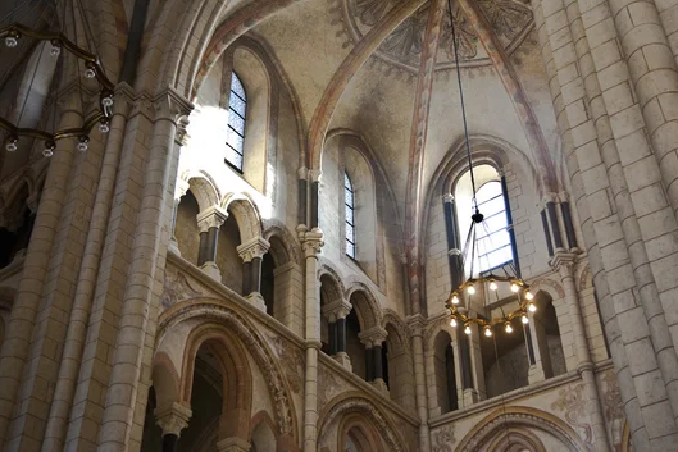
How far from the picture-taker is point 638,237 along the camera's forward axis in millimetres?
6481

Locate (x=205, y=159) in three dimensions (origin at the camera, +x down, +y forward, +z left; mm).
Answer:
(-1169, 15783, 2339)

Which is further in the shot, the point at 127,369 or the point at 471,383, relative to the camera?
the point at 471,383

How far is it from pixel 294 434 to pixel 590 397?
208 inches

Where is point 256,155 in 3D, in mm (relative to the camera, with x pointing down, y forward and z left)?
(-1366, 17446, 1590)

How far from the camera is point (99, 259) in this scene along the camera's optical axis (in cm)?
1166

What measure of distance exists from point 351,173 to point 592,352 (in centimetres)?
712

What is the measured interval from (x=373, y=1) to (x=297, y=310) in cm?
689

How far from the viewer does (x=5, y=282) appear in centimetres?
1372

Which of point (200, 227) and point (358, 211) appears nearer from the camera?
point (200, 227)

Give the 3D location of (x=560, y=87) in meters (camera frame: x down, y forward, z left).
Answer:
(-1.21, 7.87, -1.93)

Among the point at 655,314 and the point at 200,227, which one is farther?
the point at 200,227

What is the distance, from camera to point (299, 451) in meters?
14.3

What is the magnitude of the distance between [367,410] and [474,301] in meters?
3.70

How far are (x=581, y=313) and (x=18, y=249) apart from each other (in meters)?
10.2

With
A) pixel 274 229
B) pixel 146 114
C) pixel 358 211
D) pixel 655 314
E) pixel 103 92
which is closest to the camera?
pixel 655 314

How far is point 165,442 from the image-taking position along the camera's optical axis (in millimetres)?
12358

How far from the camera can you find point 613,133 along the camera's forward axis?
6.95 meters

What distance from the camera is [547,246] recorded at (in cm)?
1841

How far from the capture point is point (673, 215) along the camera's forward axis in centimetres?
626

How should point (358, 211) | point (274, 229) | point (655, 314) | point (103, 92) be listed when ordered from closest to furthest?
point (655, 314)
point (103, 92)
point (274, 229)
point (358, 211)

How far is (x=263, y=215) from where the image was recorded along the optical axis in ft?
54.2

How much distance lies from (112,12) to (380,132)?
8.02 m
